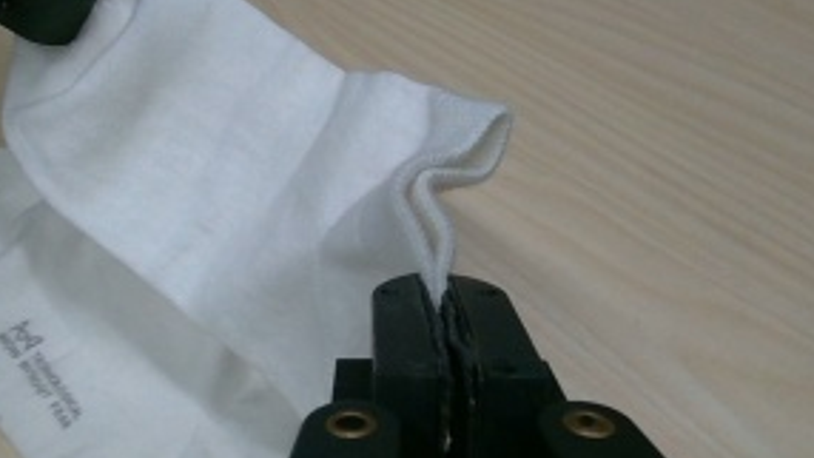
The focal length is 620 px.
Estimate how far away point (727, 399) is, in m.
0.186
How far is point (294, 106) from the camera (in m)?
0.169
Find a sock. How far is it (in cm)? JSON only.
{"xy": [152, 251], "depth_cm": 16.5}
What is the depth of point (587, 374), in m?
0.191
